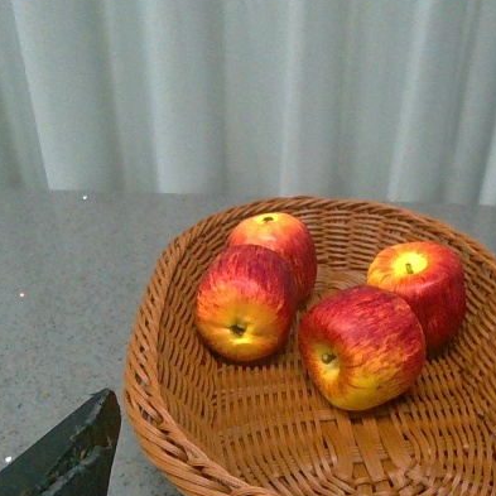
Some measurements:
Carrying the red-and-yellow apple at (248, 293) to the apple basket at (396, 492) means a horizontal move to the right in the frame.
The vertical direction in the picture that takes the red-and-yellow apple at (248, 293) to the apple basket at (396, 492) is down.
